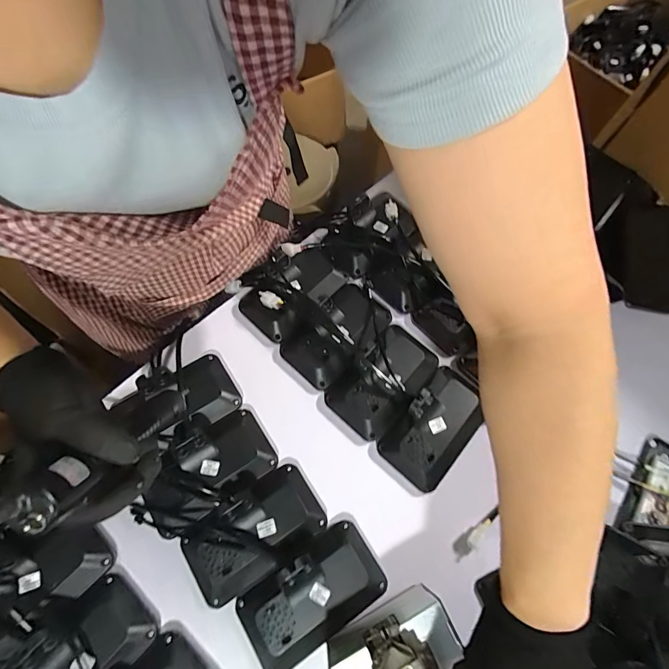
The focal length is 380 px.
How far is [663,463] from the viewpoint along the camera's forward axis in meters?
0.517

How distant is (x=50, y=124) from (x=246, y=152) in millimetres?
100

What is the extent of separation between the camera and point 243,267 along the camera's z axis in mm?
536

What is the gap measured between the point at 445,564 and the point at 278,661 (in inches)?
8.46

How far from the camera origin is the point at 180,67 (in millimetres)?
183

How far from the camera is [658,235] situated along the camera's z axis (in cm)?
60.4

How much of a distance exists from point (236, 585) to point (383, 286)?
0.436 metres

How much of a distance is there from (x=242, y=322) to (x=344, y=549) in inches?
13.09

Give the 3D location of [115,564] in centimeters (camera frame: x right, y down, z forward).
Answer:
(-25.7, 26.9, 44.8)

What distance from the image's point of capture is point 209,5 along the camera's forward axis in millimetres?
160

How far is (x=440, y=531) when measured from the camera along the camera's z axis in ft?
1.579

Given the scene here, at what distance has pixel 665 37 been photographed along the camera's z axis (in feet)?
5.197

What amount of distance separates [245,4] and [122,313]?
0.435 meters

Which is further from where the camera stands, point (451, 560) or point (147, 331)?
point (147, 331)

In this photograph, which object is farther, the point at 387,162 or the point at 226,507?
the point at 387,162

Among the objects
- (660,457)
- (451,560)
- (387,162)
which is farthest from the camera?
(387,162)

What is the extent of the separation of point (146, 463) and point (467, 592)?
395 millimetres

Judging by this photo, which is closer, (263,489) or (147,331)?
(263,489)

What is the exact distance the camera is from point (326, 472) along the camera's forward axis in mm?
504

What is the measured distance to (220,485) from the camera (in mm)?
468

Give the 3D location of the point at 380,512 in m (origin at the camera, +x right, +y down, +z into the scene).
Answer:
(0.058, 0.227, 0.489)

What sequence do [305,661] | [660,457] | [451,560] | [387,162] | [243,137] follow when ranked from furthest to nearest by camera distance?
[387,162] → [660,457] → [451,560] → [305,661] → [243,137]

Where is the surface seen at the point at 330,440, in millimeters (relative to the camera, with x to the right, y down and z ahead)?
(-5, 144, 519)
